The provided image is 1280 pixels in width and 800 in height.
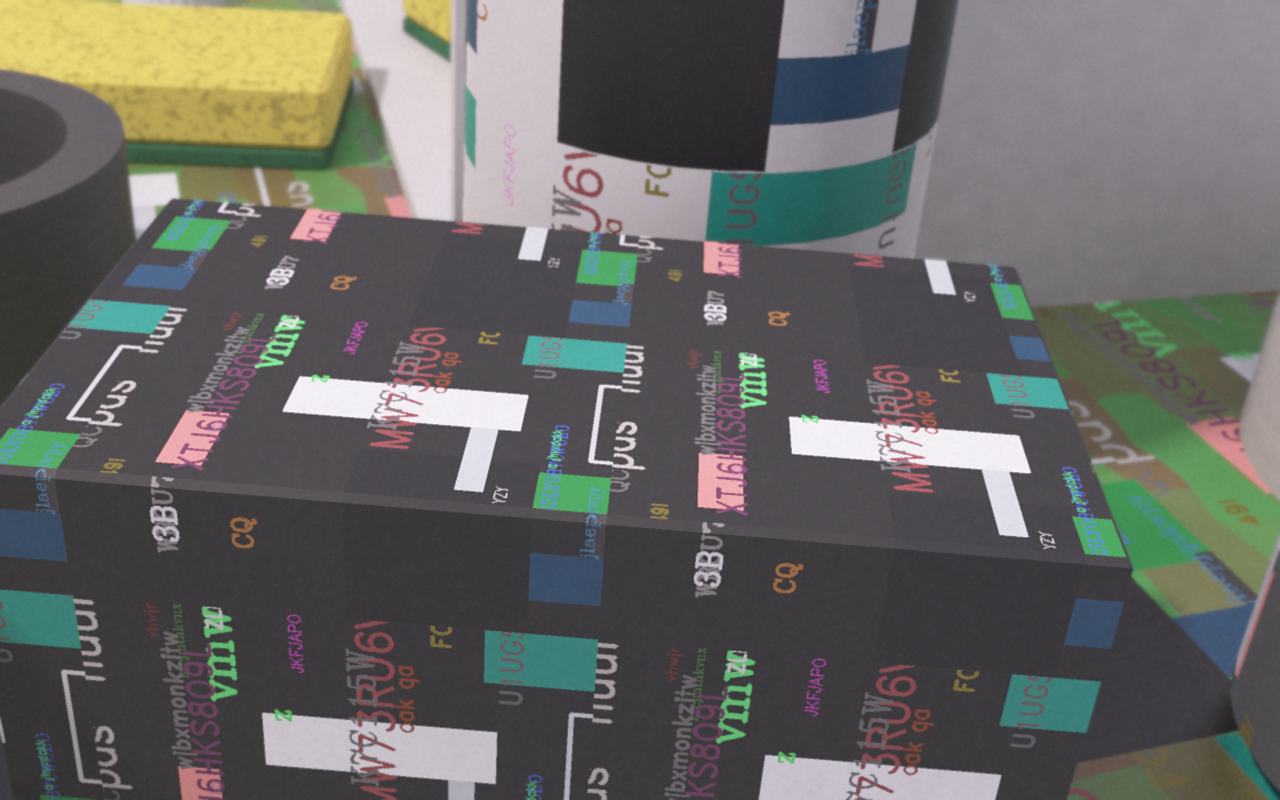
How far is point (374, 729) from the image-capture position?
0.578ft

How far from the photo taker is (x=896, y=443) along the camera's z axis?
0.580 feet

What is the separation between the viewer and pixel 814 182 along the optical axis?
248mm

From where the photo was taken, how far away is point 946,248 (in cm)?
37.3

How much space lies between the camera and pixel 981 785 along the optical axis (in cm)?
17.6

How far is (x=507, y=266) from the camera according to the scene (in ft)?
0.691

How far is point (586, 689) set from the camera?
172mm

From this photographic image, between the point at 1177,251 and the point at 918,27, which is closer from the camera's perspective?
the point at 918,27

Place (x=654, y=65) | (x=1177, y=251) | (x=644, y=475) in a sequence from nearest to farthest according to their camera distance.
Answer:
(x=644, y=475) → (x=654, y=65) → (x=1177, y=251)

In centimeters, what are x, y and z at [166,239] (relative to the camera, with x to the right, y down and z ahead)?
(-6.6, -2.2, 21.1)

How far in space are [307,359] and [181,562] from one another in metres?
0.031

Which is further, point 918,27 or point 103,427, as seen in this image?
point 918,27

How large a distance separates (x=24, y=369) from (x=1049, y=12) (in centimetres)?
23.8

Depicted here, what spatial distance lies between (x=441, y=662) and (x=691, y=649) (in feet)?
0.093

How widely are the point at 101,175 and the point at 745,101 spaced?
0.472ft

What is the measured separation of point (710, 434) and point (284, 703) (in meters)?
0.059

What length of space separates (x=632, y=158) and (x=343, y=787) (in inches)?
4.41

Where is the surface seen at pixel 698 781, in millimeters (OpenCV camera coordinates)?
(7, 45, 178)

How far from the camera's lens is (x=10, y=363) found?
11.73 inches

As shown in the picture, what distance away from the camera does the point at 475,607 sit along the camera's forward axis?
6.55 inches

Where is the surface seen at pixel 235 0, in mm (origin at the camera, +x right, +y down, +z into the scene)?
(-154, -152, 574)

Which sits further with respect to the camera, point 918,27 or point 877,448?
point 918,27

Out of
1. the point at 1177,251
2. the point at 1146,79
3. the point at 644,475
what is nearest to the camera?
the point at 644,475
